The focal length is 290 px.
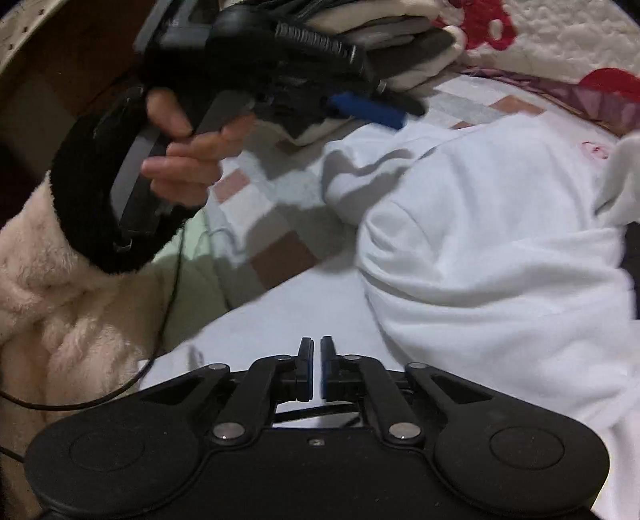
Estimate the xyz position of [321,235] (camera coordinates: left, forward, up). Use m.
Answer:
(-0.006, 0.301, 0.040)

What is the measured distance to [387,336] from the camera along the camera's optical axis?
0.211 meters

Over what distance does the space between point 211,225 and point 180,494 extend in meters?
0.402

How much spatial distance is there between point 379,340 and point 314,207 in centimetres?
17.9

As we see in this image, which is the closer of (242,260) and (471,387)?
(471,387)

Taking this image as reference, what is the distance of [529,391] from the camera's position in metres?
0.137

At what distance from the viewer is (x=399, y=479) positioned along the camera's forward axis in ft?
0.140

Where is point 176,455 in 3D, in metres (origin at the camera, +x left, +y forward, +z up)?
(0.027, 0.045, -0.035)

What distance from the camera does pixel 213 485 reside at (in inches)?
1.59

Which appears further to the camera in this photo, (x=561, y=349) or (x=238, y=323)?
(x=238, y=323)

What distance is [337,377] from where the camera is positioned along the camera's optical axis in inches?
3.64

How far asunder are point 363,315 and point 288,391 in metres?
0.147

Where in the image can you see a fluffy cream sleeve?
(60, 312)

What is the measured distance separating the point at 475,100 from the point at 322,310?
0.375m

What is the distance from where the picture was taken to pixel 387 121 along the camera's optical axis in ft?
0.578

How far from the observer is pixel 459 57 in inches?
14.76

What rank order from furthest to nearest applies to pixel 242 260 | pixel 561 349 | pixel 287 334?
pixel 242 260, pixel 287 334, pixel 561 349

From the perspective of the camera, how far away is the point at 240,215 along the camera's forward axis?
1.265 feet
